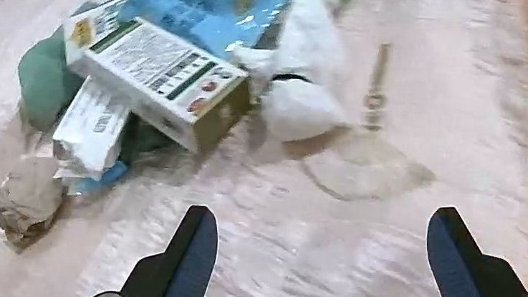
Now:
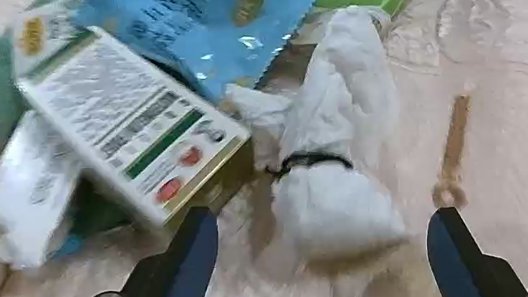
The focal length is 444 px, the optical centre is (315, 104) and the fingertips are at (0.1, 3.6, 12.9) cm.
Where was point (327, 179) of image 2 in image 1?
[295, 85]
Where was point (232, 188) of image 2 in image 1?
[236, 114]
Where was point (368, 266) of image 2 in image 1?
[325, 147]
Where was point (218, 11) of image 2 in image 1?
[224, 5]
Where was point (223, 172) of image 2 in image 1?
[231, 97]
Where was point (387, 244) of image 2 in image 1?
[336, 128]
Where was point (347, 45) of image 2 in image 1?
[306, 13]
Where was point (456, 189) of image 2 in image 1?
[380, 96]
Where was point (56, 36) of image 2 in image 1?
[102, 31]
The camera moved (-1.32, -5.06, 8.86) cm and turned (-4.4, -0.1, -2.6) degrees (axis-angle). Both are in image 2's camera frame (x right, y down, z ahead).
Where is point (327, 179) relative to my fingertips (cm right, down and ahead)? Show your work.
Same point in image 1: (295, 85)
Lens distortion: small
With the camera's turn undone = (295, 85) rotated by (4.4, 0.1, 2.6) degrees = (297, 50)
Disparity in y = 50 - 179 = -129 px
Pixels from centre = 50 - 104 = -54 px
Depth = (focal length * move down - pixels from centre * move ahead) / disparity = (444 * (-5.06) - (-54) * 8.86) / (-129) = (-2246.64 - (-478.44)) / (-129) = -1768.2 / (-129) = 13.7 cm
Right of the camera = (x - centre x) * depth / focal length = (327 - 315) * 13.7 / 444 = 0.4 cm
Down from the camera = (y - centre y) * depth / focal length = (179 - 104) * 13.7 / 444 = 2.3 cm
Offset = (right, down, depth) - fingertips = (0.4, 2.3, 13.7) - (0.1, 3.6, 12.9) = (0.3, -1.3, 0.8) cm
Between the fingers? maybe
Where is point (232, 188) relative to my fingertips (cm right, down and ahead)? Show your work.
Same point in image 1: (236, 114)
Lens distortion: small
With the camera's turn undone = (236, 114) rotated by (4.4, 0.1, 2.6) degrees = (237, 76)
Disparity in y = 76 - 188 = -112 px
Pixels from centre = 76 - 104 = -28 px
Depth = (focal length * move down - pixels from centre * move ahead) / disparity = (444 * (-5.06) - (-28) * 8.86) / (-112) = (-2246.64 - (-248.08)) / (-112) = -1998.56 / (-112) = 17.8 cm
Right of the camera = (x - centre x) * depth / focal length = (232 - 315) * 17.8 / 444 = -3.3 cm
Down from the camera = (y - centre y) * depth / focal length = (188 - 104) * 17.8 / 444 = 3.4 cm
Offset = (right, down, depth) - fingertips = (-3.3, 3.4, 17.8) - (0.1, 3.6, 12.9) = (-3.4, -0.2, 4.9) cm
Between the fingers? no
